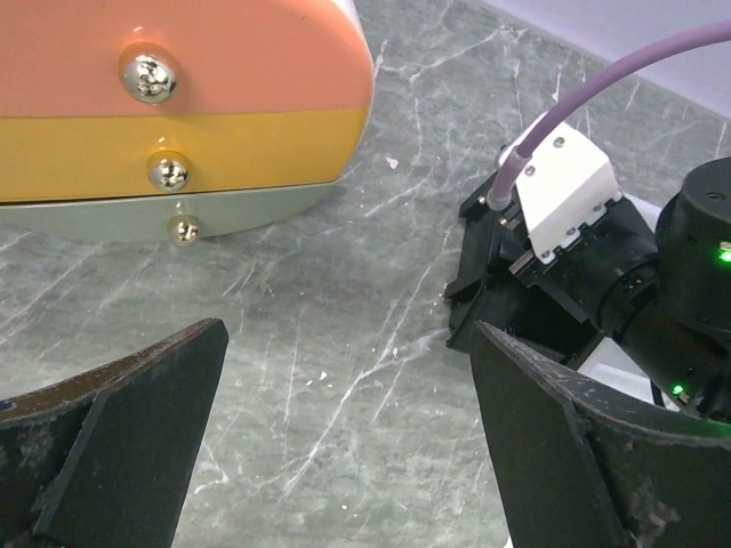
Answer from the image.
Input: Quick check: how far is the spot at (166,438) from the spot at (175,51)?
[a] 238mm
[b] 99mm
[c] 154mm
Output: [c]
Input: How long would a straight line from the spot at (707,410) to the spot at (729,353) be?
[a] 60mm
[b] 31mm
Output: [b]
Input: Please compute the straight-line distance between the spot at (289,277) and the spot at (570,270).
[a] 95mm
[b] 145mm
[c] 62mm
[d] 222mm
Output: [d]
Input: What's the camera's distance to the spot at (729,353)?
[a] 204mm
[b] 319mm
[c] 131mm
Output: [a]
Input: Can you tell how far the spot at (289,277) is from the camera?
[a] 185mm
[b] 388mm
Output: [b]
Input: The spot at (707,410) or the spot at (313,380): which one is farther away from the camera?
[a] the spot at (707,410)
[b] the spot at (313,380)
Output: [b]
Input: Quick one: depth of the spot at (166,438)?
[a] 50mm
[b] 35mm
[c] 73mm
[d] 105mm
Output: [d]
